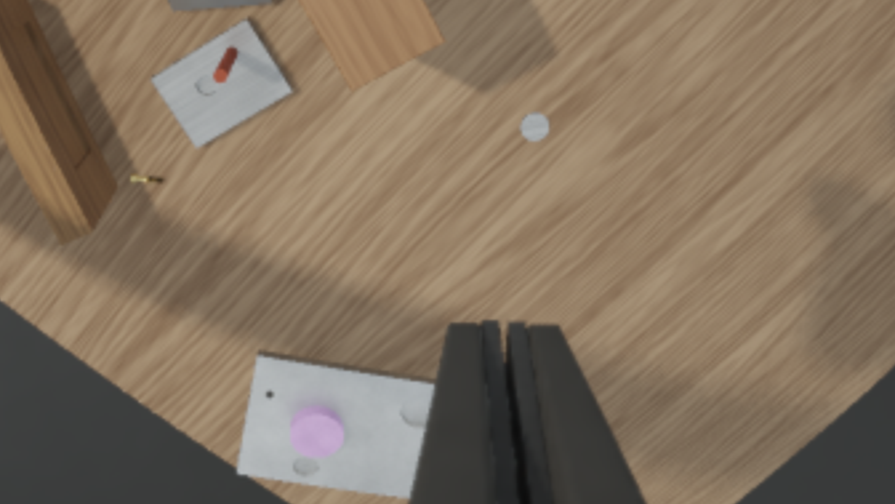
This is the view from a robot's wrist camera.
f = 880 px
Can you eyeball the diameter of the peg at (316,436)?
About 1.6 in
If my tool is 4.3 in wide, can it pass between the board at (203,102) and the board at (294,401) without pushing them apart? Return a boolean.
True
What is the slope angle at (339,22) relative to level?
About 0°
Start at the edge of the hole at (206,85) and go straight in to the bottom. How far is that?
About 0.2 in
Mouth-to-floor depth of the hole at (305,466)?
About 0.2 in
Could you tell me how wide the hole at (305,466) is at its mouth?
About 0.8 in
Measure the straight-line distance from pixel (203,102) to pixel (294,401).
About 9.3 in
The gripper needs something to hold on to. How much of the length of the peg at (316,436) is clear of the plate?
About 0.5 in
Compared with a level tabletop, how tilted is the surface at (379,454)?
About 0°
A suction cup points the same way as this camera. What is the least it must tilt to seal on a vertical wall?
About 64°
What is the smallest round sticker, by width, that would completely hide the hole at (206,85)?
About 0.5 in
